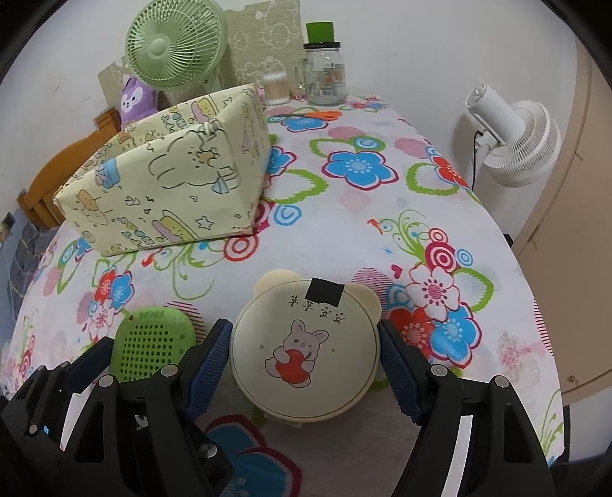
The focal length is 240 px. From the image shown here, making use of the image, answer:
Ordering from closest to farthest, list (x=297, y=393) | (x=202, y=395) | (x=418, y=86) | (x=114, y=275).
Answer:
(x=202, y=395) → (x=297, y=393) → (x=114, y=275) → (x=418, y=86)

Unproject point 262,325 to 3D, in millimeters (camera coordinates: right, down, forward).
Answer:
(-20, 31, 112)

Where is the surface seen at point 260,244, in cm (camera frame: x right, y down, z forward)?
(-3.4, -1.3, 18.0)

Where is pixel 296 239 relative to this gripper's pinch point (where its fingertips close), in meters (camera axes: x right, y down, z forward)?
(-0.007, -0.053, 0.049)

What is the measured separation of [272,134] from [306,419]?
350 millimetres

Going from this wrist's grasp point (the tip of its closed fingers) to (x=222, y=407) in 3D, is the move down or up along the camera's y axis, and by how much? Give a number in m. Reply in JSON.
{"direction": "down", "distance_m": 0.046}

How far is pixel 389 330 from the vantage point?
3.97 inches

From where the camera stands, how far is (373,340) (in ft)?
0.340

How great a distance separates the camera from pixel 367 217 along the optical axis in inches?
7.29

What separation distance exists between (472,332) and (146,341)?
0.211m

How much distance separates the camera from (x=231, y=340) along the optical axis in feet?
0.357

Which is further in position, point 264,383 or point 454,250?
point 454,250

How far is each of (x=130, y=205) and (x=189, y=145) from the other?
76 millimetres

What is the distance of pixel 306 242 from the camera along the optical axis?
176 millimetres

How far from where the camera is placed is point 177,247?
0.626ft

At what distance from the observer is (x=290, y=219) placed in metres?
0.193

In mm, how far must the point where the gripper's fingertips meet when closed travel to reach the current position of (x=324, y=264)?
49

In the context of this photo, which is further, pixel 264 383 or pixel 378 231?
pixel 378 231

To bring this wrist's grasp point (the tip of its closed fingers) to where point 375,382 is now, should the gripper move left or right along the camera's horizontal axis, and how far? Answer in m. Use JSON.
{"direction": "right", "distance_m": 0.037}

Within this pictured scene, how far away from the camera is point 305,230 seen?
183 mm

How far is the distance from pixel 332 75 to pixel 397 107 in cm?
26.7

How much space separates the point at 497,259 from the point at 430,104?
59.0 cm

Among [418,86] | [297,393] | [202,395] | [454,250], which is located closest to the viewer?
[202,395]

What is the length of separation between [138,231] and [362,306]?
186mm

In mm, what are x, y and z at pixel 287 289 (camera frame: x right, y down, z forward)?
(-9, 15, 122)

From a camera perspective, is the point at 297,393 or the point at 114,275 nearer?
the point at 297,393

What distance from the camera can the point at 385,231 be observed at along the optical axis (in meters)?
0.174
